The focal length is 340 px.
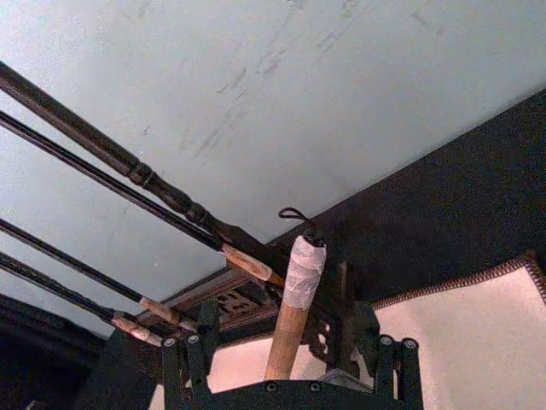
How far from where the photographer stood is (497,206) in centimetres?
23.7

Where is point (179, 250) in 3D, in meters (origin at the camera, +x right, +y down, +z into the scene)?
(-0.154, 0.076, 0.564)

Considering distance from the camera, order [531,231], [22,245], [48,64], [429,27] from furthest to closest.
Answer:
[22,245], [48,64], [429,27], [531,231]

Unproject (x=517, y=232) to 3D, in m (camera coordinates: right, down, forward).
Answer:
(0.160, 0.018, 0.216)

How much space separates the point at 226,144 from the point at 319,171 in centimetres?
10.9

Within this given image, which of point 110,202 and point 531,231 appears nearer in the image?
point 531,231

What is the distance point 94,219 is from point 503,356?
55.5 cm

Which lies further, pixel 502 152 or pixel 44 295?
pixel 44 295

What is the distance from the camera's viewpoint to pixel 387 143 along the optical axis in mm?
338

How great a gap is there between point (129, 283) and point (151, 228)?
0.235 meters

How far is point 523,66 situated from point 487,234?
143 millimetres

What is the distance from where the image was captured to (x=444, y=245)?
25.3 centimetres

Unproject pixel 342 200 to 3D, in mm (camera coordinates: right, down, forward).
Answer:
(86, -6, 405)

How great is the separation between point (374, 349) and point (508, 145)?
0.214 meters

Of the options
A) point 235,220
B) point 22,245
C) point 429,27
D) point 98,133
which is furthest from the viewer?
point 22,245

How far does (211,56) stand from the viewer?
1.006 feet

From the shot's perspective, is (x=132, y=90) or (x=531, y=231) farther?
(x=132, y=90)

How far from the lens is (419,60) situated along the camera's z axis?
0.275 meters

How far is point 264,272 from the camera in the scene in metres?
0.221

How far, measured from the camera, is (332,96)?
12.34 inches

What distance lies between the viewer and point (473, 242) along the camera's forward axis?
236mm

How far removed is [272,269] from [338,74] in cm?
18.3

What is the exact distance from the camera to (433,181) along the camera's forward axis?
30.0 centimetres
